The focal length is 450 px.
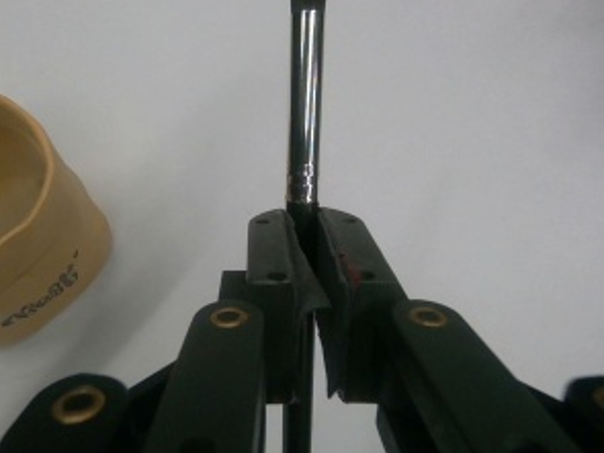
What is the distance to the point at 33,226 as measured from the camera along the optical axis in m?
0.133

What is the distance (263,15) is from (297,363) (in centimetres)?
23.5

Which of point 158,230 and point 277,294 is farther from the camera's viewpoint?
point 158,230

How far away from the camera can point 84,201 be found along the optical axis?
169 millimetres

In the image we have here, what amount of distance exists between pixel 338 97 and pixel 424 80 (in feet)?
0.172

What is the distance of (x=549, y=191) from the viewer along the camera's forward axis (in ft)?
0.824

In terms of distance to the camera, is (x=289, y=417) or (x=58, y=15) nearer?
(x=289, y=417)

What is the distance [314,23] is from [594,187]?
22.6 cm

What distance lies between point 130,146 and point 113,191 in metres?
0.026

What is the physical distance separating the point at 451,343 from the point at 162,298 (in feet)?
0.524

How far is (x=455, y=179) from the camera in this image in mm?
245

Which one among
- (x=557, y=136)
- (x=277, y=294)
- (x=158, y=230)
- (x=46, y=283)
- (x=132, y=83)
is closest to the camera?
(x=277, y=294)

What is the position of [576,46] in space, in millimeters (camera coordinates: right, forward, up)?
(166, 287, 110)

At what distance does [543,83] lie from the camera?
274mm

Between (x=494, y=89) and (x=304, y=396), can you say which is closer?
(x=304, y=396)

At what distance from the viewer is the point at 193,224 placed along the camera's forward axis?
0.707 feet

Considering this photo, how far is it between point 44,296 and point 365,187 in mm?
158

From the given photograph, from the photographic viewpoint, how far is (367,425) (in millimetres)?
199

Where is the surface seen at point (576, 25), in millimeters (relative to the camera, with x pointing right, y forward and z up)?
(170, 293, 125)

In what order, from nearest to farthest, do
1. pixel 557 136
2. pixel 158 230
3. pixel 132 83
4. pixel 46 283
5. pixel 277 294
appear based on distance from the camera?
pixel 277 294 < pixel 46 283 < pixel 158 230 < pixel 132 83 < pixel 557 136

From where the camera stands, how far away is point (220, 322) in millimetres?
71

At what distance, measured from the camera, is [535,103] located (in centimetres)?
26.9

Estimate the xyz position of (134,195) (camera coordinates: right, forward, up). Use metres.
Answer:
(-0.084, 0.215, 0.015)
